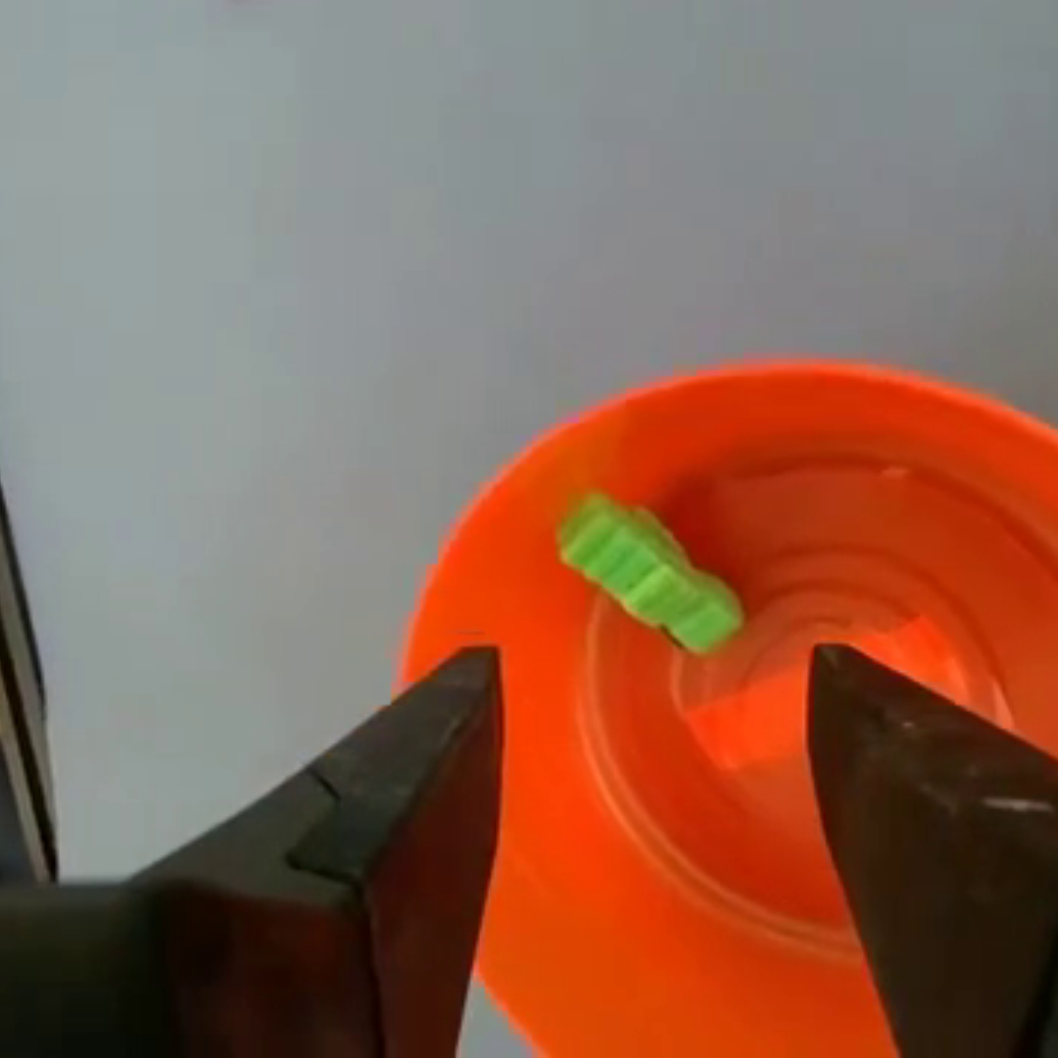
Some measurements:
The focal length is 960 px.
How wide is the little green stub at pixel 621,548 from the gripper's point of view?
1.2 centimetres.
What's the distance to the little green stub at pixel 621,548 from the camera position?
14.6 centimetres.
